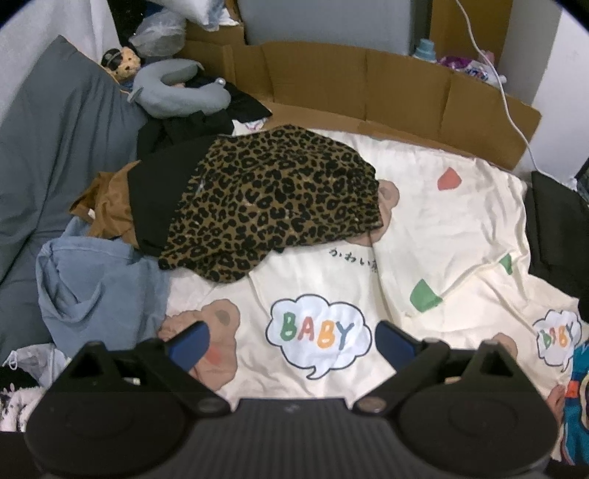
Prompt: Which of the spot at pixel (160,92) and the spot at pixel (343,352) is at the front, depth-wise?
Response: The spot at pixel (343,352)

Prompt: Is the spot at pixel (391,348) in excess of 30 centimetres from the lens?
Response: No

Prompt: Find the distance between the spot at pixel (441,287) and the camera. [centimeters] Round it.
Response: 44 centimetres

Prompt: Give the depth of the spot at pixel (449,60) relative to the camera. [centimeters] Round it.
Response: 46 centimetres

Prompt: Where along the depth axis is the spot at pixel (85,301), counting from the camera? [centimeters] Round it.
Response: 43 centimetres

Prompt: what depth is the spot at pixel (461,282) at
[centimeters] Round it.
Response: 43 centimetres

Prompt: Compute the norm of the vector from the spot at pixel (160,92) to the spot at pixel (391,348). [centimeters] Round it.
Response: 72 centimetres

